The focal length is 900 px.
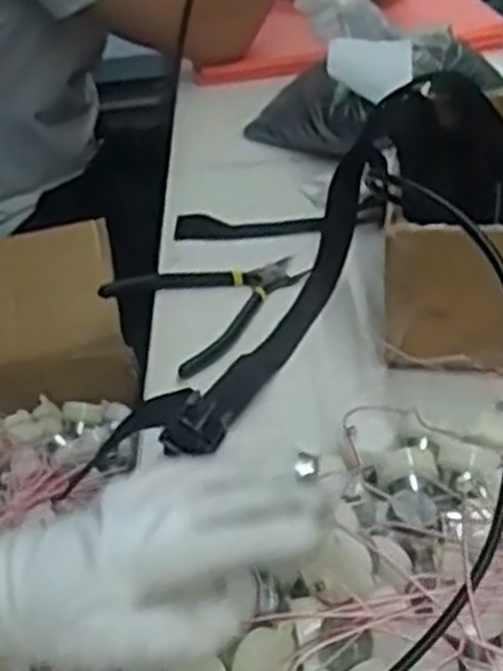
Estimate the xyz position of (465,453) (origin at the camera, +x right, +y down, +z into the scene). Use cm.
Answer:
(11.1, 6.2, 46.5)

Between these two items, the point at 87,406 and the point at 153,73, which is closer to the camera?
the point at 87,406

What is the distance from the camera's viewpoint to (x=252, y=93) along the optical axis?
0.959 metres

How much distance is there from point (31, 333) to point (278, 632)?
509 mm

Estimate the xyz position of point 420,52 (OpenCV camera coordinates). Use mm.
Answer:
(150, -250, 815)

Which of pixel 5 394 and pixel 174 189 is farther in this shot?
pixel 174 189

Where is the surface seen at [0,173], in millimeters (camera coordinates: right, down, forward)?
(-300, -193, 1081)

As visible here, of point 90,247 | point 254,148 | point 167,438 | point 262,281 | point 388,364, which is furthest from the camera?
point 254,148

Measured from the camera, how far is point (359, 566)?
1.309 feet

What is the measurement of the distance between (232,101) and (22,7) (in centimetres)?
23.3

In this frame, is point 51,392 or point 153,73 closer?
point 51,392

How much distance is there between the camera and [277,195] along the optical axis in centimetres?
78.0

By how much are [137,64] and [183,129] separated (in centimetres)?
59.3

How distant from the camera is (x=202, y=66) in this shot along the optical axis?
1.045 meters

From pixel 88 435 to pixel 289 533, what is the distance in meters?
0.347

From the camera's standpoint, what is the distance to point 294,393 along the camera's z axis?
0.562m

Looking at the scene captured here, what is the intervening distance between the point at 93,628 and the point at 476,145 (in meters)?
0.427

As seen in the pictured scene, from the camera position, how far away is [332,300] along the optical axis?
650 mm

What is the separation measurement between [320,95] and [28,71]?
0.369 meters

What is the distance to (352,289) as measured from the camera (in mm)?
656

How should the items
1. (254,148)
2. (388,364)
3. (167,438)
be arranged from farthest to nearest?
(254,148) → (388,364) → (167,438)

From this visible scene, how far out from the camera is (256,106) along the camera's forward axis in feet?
3.053

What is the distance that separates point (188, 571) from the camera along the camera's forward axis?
37.9 cm
